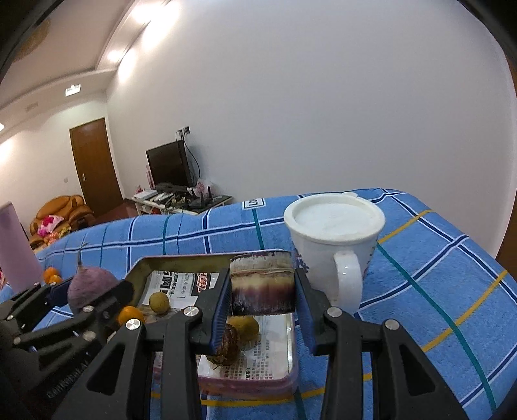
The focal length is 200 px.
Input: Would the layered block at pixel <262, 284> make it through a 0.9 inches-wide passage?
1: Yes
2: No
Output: 2
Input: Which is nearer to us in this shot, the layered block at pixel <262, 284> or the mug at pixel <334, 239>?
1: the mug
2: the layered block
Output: 2
